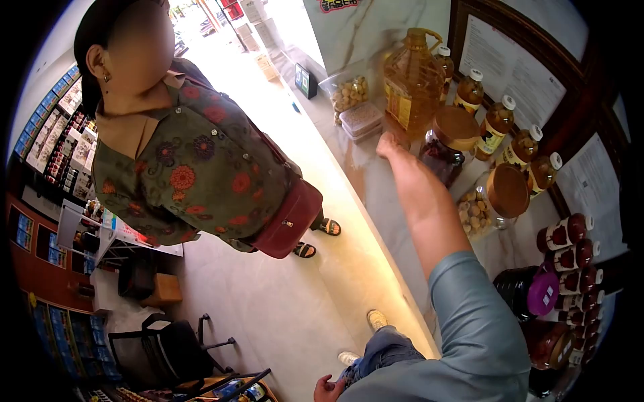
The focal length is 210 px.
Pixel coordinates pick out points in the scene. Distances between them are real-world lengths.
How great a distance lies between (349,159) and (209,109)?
1.373 ft

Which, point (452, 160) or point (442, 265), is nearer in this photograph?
point (442, 265)

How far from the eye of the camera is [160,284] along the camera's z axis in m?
1.185

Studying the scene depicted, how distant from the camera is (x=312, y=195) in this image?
0.650m

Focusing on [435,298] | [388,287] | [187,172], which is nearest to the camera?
[435,298]

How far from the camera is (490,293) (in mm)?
142

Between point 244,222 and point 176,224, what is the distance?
179 mm

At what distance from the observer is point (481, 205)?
1.221 ft

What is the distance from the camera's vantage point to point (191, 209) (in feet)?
1.183

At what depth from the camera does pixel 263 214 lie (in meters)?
0.530

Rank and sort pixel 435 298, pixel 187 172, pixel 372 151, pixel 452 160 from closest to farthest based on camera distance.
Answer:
pixel 435 298 < pixel 187 172 < pixel 452 160 < pixel 372 151

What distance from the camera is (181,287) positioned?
1.424 meters

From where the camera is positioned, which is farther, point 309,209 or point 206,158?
point 309,209

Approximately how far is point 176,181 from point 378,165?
514 millimetres

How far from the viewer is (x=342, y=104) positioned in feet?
1.909

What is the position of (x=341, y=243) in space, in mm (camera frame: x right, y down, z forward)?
(134, 314, 1311)

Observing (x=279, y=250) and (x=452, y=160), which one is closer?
(x=452, y=160)

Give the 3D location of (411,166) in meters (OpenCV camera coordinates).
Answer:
(0.163, -0.051, 0.345)

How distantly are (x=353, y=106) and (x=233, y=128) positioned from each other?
375mm

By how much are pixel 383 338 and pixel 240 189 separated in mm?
654

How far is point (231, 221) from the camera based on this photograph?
47.5 centimetres

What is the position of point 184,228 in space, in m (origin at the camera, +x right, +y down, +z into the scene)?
(-0.365, 0.088, 0.462)

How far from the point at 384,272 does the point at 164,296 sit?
1681 millimetres
